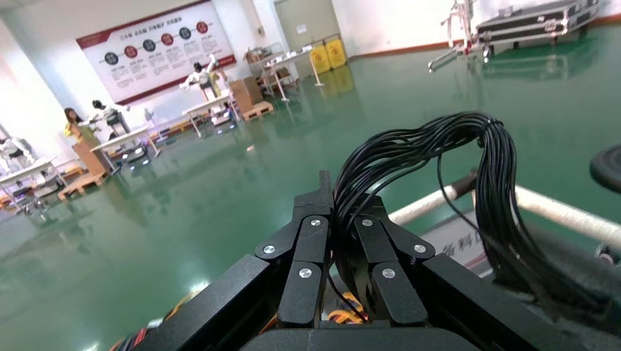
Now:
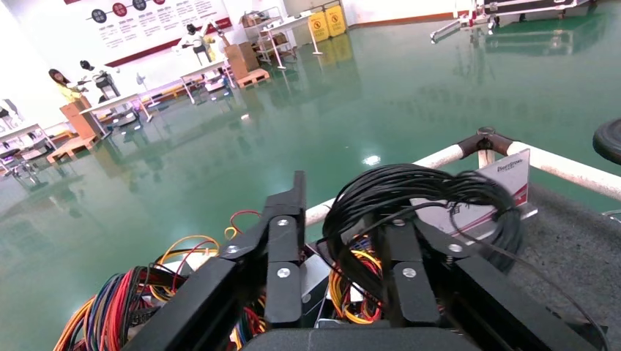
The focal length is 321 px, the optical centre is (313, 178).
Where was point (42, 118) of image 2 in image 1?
[54, 156]
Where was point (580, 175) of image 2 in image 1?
[566, 214]
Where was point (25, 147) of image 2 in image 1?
[38, 184]
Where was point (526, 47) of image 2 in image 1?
[522, 73]
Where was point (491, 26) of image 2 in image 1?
[486, 54]
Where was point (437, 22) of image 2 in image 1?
[434, 51]
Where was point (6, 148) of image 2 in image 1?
[19, 186]
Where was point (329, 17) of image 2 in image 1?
[329, 51]
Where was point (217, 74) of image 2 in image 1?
[223, 108]
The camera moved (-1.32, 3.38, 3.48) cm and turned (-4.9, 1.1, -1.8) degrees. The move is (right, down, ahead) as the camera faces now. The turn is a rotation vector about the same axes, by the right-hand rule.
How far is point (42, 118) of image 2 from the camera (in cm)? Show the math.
In image 1: (54, 156)
Lens distortion: small
With the camera's turn undone = (54, 156) rotated by (4.9, -1.1, 1.8) degrees = (42, 119)
Parallax in y = 119 - 118 = 1 px, too small to triangulate
Depth by eye ~ 756.6 cm
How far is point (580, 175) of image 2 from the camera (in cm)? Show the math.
In image 1: (566, 214)
Lens distortion: small
With the camera's turn undone = (566, 214) rotated by (4.9, -1.1, 1.8) degrees = (554, 194)
Parallax in x = 554 - 580 = -26 px
Pixels from centre = 554 - 313 = 241 px
Depth = (focal length * move right - pixels from centre * move ahead) / parallax = (321 * (-1.32) - 241 * 3.48) / (-26) = (-423.72 - 838.68) / (-26) = -1262.4 / (-26) = 48.6 cm
